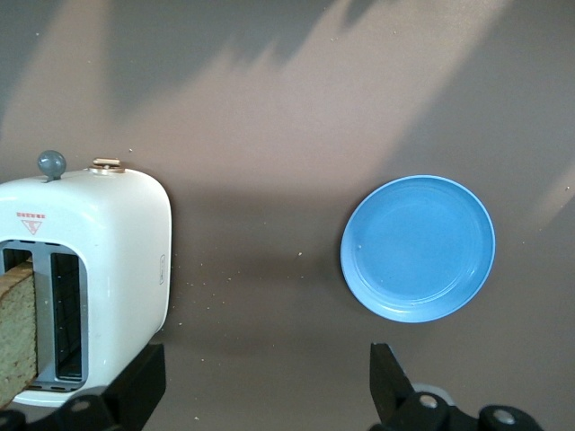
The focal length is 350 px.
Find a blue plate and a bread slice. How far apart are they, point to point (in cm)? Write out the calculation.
Blue plate: at (418, 242), depth ≈ 46.6 cm
Bread slice: at (19, 365), depth ≈ 30.6 cm
Gap across the image ≈ 42.2 cm
Depth gap = 46.6 - 30.6 = 16.0 cm
Distance = √(gap across the image² + depth gap²) = √(42.2² + 16.0²) = 45.1 cm
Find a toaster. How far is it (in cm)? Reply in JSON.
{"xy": [92, 226], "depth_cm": 30.0}
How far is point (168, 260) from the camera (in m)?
0.454
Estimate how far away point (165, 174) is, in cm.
45.3
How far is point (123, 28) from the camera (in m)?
0.417
